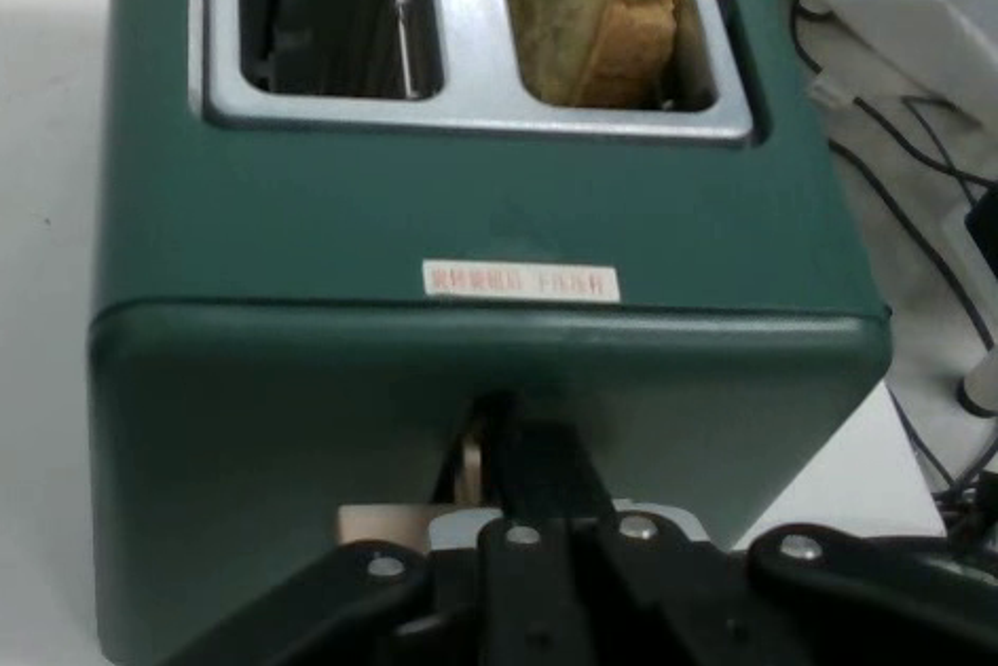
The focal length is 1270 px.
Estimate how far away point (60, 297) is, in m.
0.380
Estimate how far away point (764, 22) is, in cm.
23.4
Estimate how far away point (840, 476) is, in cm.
37.7
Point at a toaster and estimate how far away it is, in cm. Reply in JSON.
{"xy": [360, 242], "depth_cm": 19.7}
